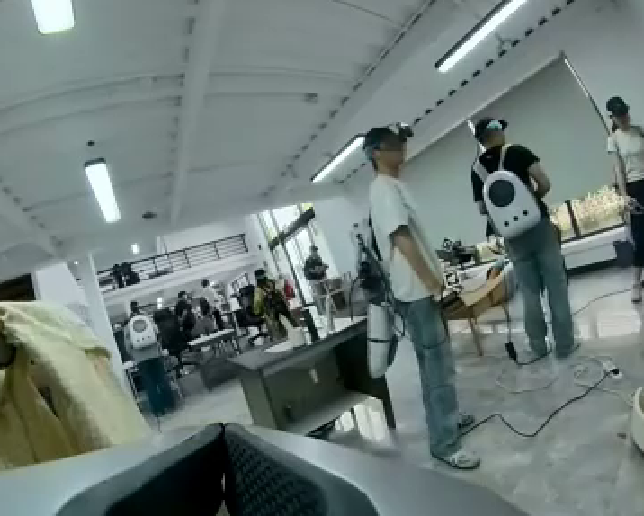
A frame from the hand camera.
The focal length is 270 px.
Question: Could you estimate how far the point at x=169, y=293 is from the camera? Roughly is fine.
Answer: approximately 3.9 m

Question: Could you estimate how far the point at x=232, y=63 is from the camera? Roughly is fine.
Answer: approximately 1.9 m

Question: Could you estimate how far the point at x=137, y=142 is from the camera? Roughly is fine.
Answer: approximately 2.1 m

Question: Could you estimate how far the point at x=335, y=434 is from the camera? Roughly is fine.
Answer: approximately 1.7 m

